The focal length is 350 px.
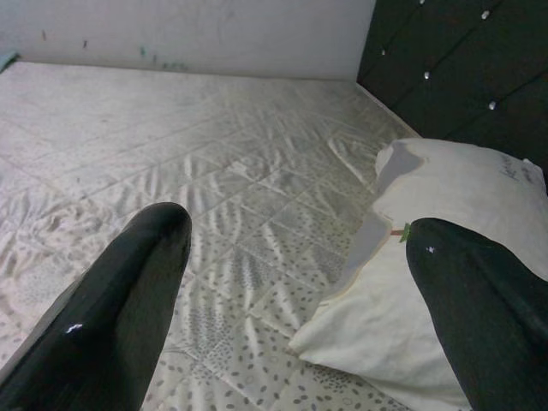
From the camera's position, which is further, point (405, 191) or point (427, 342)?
point (405, 191)

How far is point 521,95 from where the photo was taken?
2.563ft

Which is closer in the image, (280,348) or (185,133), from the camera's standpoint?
(280,348)

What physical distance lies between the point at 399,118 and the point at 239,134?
578 millimetres

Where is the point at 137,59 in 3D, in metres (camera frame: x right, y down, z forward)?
(-0.504, -0.524, 1.235)

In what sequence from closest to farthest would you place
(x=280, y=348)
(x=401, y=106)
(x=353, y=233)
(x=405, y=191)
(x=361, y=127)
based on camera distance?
(x=280, y=348)
(x=405, y=191)
(x=353, y=233)
(x=361, y=127)
(x=401, y=106)

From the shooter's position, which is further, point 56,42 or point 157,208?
point 56,42

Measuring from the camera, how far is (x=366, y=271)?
444 mm

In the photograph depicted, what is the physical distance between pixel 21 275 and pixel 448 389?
1.880 feet

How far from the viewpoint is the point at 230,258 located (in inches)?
22.67

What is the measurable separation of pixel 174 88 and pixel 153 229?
1.167 m

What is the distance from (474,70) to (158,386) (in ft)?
3.216

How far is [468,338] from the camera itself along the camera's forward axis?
7.4 cm

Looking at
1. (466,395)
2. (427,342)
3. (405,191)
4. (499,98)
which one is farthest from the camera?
(499,98)

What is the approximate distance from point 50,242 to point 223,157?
40.4 centimetres

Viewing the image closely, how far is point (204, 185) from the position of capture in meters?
0.731

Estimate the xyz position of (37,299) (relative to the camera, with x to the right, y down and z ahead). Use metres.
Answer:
(-0.327, 0.125, 0.469)

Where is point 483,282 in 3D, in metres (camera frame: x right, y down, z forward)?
(0.041, 0.015, 0.070)

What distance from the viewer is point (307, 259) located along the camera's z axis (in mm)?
603

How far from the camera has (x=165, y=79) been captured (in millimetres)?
1189

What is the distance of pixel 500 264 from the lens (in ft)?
0.234

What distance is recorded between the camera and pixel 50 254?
1.742 feet

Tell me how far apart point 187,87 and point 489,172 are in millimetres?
929
